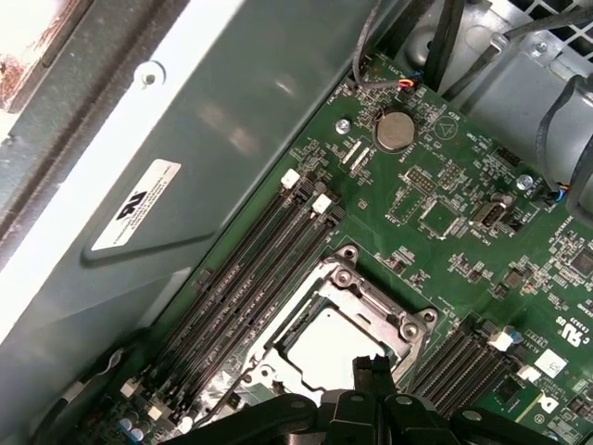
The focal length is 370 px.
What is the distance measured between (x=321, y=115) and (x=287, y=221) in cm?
6.1

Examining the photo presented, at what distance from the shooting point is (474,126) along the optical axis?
193 mm

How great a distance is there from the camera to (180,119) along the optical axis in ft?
0.285

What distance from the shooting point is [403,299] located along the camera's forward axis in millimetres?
202

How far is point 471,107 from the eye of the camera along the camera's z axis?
20.7 cm

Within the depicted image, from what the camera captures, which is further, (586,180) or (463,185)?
(463,185)

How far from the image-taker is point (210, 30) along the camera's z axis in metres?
0.056

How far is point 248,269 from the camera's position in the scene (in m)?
0.206

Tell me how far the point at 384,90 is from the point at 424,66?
31 mm

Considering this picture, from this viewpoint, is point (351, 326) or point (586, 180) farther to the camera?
point (351, 326)

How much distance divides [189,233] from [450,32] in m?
0.174

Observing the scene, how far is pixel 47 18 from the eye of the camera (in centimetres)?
22.3

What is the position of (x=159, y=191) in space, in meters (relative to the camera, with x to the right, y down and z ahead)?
(-0.039, -0.011, 0.105)

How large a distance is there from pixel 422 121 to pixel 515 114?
0.057 metres

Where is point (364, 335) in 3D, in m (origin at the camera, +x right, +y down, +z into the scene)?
(0.038, 0.057, 0.197)

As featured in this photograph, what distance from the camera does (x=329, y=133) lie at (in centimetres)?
20.1

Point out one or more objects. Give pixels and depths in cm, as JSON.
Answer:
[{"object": "case wall", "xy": [186, 139], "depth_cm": 9.7}]
